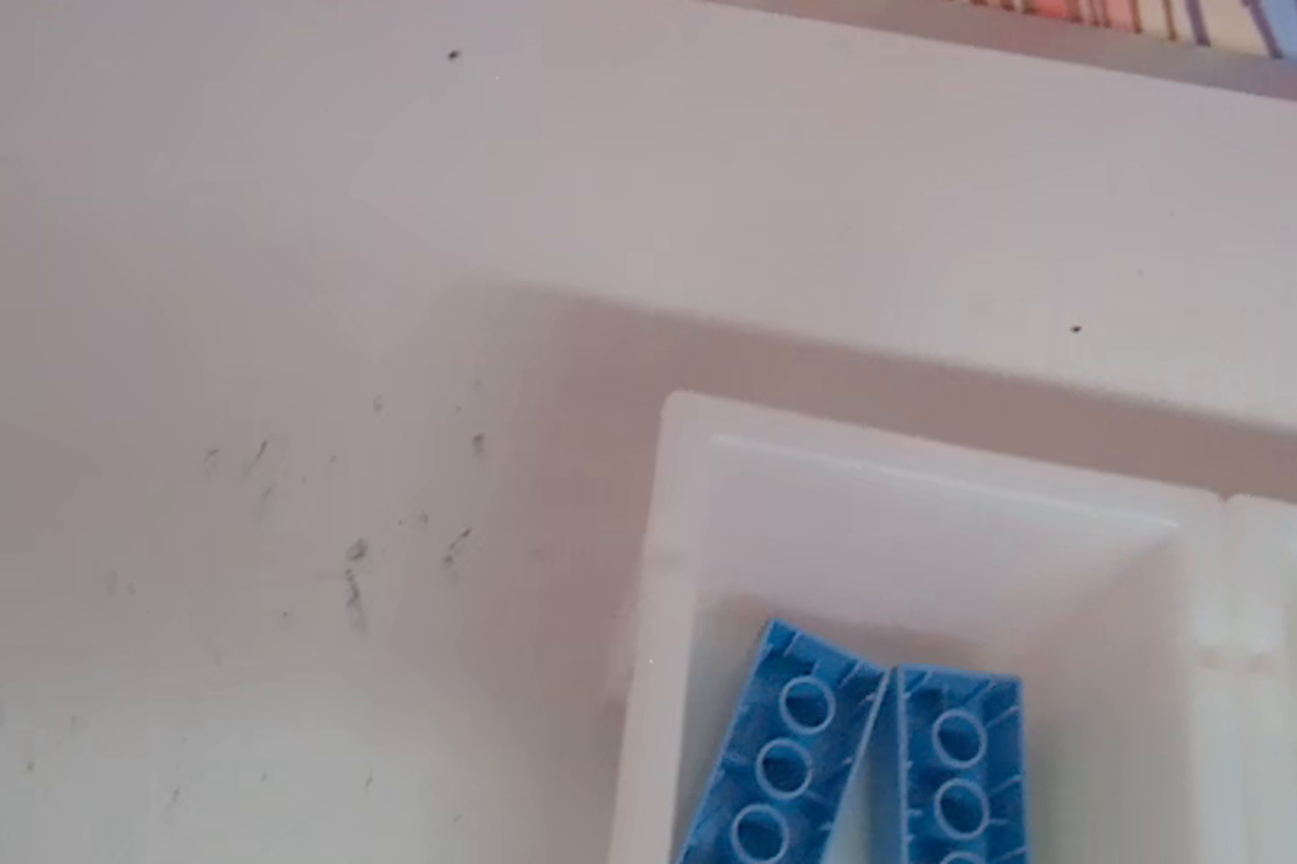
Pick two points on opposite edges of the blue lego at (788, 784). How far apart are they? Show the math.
Real size ≈ 3.0 cm
Edge pixels: (718, 758), (840, 803)
Size in pixels = √((840 − 718)² + (803 − 758)²) = 130 px
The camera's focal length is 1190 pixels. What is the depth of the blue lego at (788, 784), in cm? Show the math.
Distance from the camera = focal length × real size / size in pixels = 1190 × 3.0 / 130 = 27.5 cm
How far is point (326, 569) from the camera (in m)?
0.30
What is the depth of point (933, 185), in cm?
37.5
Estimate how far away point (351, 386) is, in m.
0.32
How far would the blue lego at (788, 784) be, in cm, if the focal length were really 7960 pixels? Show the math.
Distance from the camera = focal length × real size / size in pixels = 7960 × 3.0 / 130 = 183.7 cm
